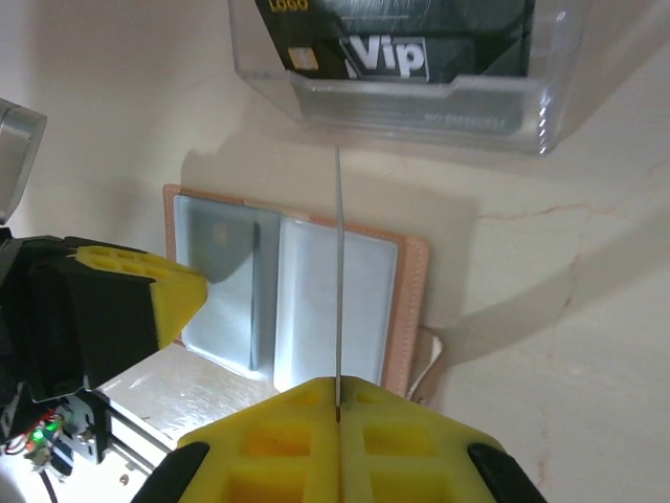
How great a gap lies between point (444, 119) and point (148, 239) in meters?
0.201

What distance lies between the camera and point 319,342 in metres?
0.198

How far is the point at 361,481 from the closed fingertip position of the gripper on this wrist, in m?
0.040

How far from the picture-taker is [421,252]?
0.545ft

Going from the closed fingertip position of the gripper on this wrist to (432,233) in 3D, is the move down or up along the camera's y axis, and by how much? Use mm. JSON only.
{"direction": "up", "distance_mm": 41}

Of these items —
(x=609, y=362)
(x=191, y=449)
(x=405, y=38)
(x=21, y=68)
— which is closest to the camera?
(x=191, y=449)

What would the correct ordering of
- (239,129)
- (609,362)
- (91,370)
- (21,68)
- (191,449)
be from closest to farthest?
(191,449) < (609,362) < (91,370) < (239,129) < (21,68)

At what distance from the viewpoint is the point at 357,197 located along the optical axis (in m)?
0.182

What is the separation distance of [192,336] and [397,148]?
164 mm

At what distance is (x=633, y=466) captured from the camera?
5.88 inches

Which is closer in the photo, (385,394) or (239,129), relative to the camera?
(385,394)

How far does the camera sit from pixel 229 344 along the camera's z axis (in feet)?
0.755

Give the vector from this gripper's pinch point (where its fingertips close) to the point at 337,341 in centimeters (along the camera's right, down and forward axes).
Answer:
(0.1, 0.7, 9.5)

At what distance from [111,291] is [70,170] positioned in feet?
0.552

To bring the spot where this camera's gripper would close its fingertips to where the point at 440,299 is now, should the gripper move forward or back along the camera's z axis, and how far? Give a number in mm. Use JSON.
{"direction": "forward", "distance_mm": 79}

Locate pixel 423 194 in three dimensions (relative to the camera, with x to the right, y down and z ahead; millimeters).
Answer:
(37, -23, 166)

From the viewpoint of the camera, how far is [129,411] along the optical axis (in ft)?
1.084

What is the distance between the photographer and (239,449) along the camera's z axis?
63 mm

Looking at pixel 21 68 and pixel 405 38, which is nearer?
pixel 405 38

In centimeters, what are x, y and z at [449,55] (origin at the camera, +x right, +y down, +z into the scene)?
(3.5, -5.9, 12.2)

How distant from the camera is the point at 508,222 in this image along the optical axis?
0.152 metres

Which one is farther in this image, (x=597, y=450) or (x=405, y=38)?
(x=597, y=450)

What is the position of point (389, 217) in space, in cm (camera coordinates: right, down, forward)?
(2.4, -1.5, 17.6)

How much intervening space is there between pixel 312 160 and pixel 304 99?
27 mm

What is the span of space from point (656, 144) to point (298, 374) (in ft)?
0.568

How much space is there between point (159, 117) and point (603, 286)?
23.2 cm

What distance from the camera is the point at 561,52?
127mm
